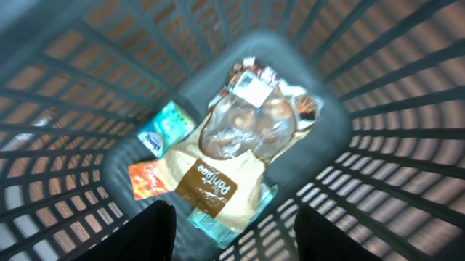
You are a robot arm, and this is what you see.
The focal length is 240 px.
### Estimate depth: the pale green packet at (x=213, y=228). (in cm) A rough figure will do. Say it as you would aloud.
Thirty-four centimetres.

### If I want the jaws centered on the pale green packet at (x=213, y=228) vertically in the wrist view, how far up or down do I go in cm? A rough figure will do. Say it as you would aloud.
Twenty centimetres down.

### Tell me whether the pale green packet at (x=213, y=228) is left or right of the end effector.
Left.

